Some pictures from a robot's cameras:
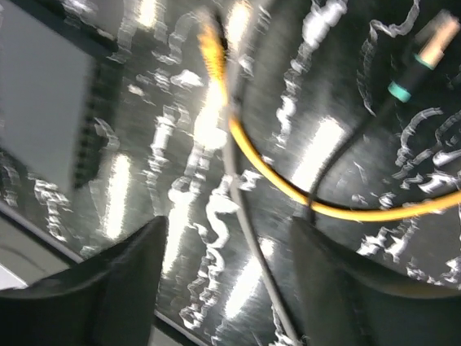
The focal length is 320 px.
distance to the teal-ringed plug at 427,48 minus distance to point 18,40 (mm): -96
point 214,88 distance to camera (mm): 236
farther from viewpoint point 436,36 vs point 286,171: point 286,171
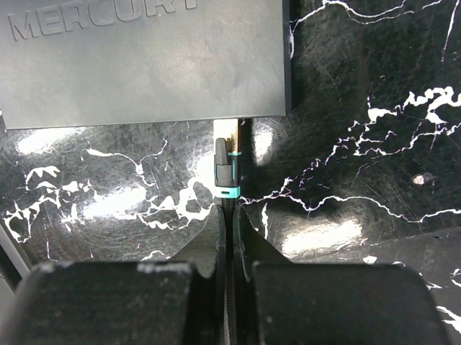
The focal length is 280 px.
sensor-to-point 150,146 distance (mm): 166
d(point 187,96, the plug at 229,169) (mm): 38
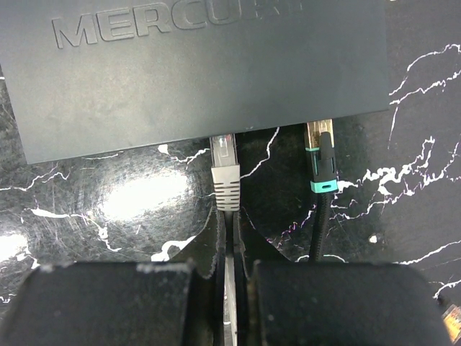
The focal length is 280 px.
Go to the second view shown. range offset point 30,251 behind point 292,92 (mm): 99
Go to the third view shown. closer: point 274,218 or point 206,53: point 206,53
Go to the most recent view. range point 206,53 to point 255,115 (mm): 32
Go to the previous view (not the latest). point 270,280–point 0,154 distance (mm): 249
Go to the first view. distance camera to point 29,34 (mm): 256
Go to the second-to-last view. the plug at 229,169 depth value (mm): 133
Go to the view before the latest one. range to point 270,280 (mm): 33
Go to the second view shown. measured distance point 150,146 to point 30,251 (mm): 159
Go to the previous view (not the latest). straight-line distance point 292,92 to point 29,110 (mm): 135
